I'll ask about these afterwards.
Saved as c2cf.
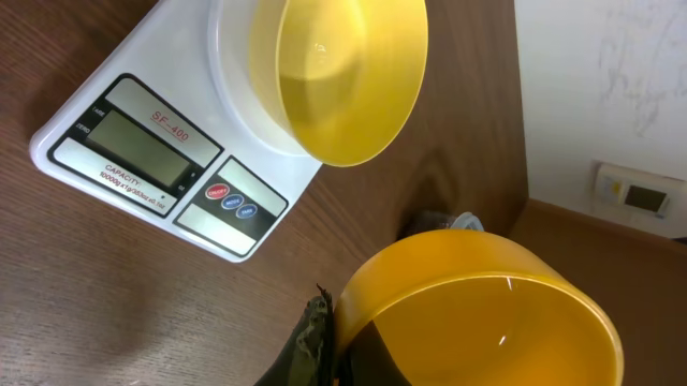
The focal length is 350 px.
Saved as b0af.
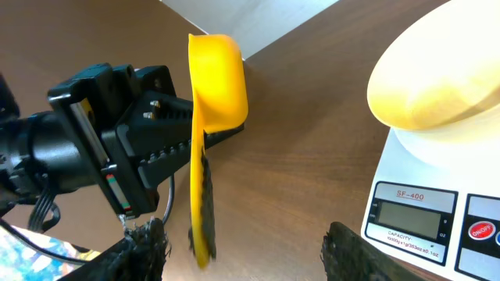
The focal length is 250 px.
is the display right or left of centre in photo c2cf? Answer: left
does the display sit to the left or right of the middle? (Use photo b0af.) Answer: right
